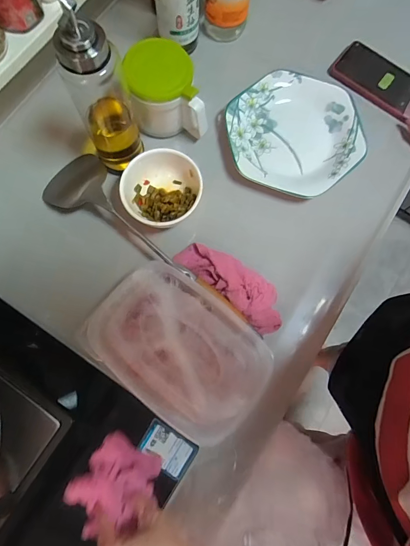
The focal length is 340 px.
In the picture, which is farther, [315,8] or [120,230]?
[315,8]

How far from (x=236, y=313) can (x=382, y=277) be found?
3.770 feet

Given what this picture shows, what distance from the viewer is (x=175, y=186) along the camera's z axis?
516mm

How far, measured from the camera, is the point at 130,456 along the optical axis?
41.3 cm

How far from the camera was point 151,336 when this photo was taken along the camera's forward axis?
1.348ft

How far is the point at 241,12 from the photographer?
1.800ft

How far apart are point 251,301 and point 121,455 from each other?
24.6cm

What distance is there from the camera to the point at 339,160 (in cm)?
52.2

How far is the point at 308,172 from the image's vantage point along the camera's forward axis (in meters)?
0.521

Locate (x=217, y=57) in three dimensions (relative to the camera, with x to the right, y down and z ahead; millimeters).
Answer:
(22, -391, 619)

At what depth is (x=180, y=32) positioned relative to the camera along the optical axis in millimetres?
533

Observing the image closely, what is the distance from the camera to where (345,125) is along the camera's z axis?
0.538 meters

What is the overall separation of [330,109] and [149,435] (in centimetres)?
55.3

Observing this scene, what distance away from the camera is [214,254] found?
483 mm

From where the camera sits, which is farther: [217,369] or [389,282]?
[389,282]

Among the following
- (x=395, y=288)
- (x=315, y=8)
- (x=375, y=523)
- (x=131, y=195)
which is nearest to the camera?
(x=375, y=523)

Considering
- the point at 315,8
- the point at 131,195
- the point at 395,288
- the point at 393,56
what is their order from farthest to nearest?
1. the point at 395,288
2. the point at 393,56
3. the point at 315,8
4. the point at 131,195

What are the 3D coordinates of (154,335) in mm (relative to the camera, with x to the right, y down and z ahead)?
(-61, 75, 411)

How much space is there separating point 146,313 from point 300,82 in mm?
441

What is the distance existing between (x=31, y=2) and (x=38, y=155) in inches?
7.88

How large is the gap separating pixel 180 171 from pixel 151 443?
1.215 ft

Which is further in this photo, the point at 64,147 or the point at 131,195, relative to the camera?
the point at 64,147

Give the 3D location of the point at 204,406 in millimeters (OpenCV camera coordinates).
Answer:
(-1, 154, 396)
